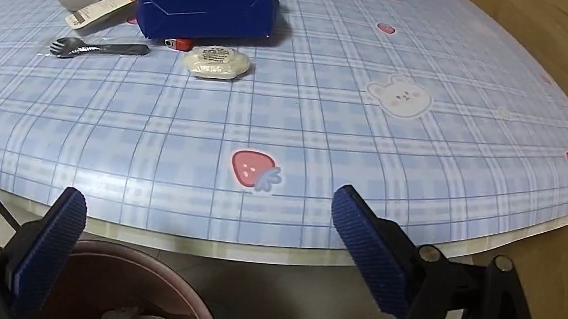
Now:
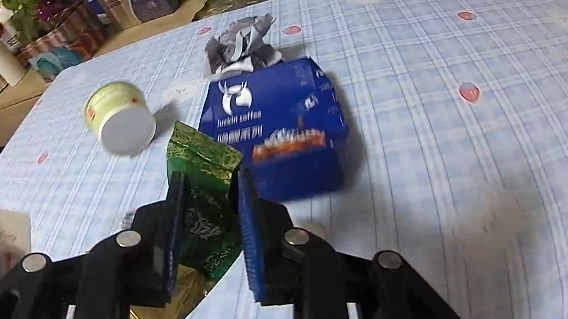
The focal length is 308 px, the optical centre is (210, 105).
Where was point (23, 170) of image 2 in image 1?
out of view
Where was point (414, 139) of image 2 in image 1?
[333, 36]
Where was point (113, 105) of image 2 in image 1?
out of view
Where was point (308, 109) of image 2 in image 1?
out of view
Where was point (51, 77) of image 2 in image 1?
out of view
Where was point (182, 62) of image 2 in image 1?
out of view
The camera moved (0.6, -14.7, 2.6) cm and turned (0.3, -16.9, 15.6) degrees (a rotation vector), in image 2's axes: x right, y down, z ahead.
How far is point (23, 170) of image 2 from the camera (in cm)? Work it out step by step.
In image 1: out of view, so can't triangulate
Depth ≈ 48.0 cm
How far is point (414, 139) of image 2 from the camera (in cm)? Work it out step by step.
In image 1: (333, 36)
Lens distortion: too large to triangulate
Depth ≈ 22.9 cm
